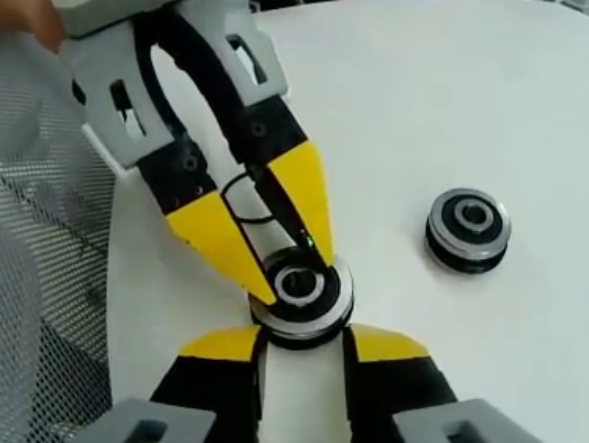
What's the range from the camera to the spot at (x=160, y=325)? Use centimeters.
14.0cm.
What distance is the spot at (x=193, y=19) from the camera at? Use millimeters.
112mm.
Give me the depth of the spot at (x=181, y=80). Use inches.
12.7in.
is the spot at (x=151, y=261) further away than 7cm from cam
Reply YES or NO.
YES.
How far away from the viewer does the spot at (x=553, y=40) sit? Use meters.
0.367m.
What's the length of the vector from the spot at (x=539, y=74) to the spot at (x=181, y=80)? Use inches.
16.1in.
